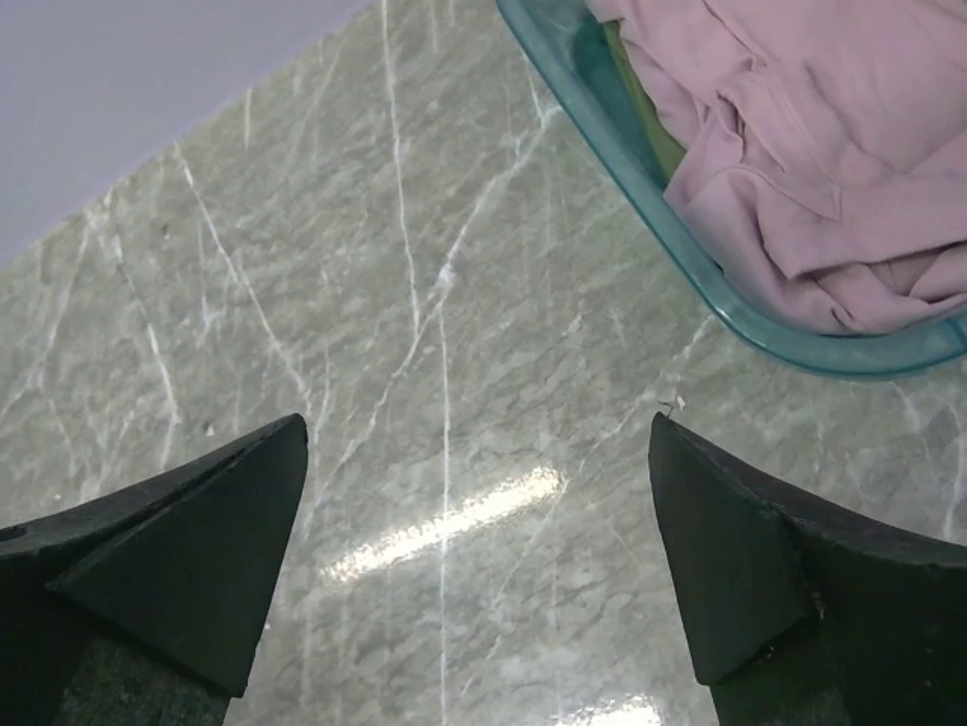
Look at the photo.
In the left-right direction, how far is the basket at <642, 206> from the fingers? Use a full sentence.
Compared with the fingertips, the basket at <642, 206> sits off to the side by 3.1 in right.

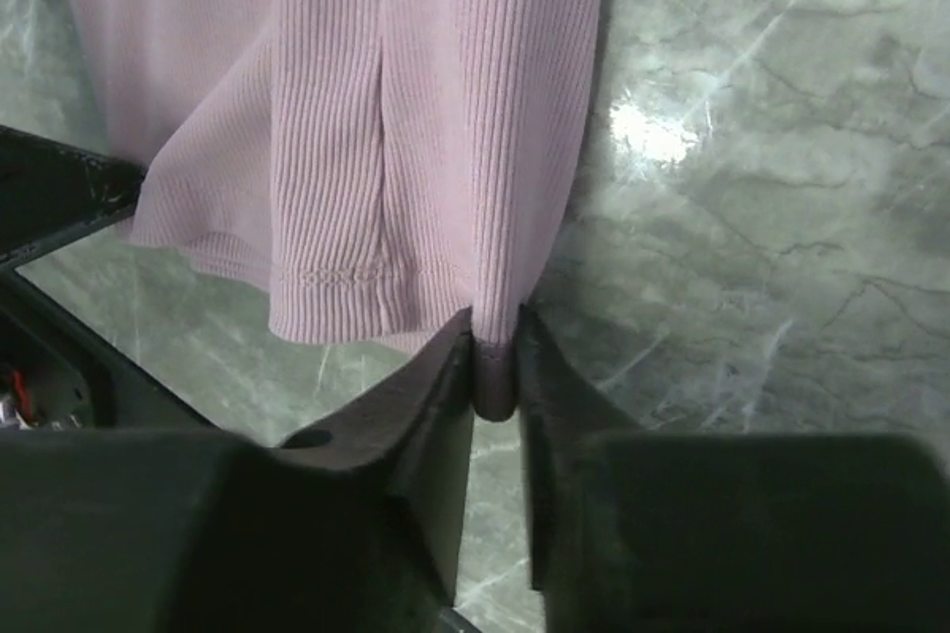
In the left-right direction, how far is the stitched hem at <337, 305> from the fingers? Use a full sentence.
Compared with the fingertips, the stitched hem at <337, 305> sits off to the side by 1.6 in left.

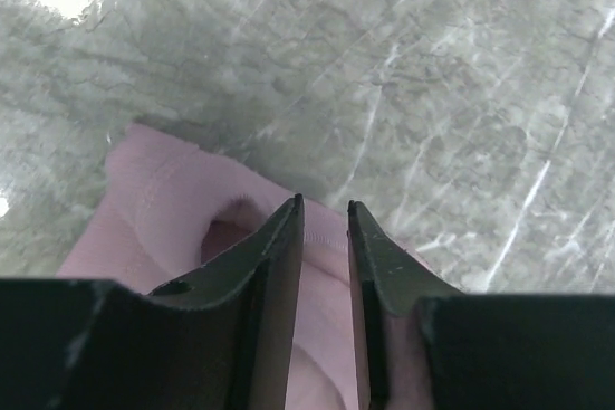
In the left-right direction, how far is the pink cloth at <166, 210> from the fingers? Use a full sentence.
Compared with the fingertips, the pink cloth at <166, 210> sits off to the side by 2.2 in left.

